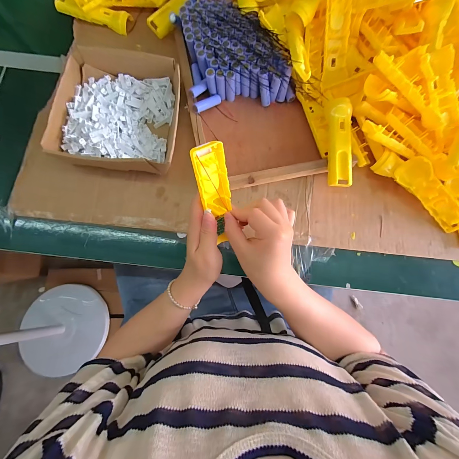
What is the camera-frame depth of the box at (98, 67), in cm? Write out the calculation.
Edges: (50, 106), (177, 124)
Real size parallel to the image plane: about 25.4 cm
Size in the image = sqrt((177 - 50)^2 + (124 - 106)^2) = 128 px
Focal length: about 230 px
Depth = focal length * real size / size in the image = 230 * 25.4 / 128 = 45.6 cm
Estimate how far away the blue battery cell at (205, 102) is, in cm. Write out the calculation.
Edges: (194, 109), (221, 98)
Real size parallel to the image plane: about 5.9 cm
Size in the image = sqrt((221 - 194)^2 + (109 - 98)^2) = 29 px
Depth = focal length * real size / size in the image = 230 * 5.9 / 29 = 46.8 cm
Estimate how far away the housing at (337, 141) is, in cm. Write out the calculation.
Edges: (339, 98), (339, 186)
Real size parallel to the image plane: about 16.6 cm
Size in the image = 186 - 98 = 88 px
Depth = focal length * real size / size in the image = 230 * 16.6 / 88 = 43.4 cm
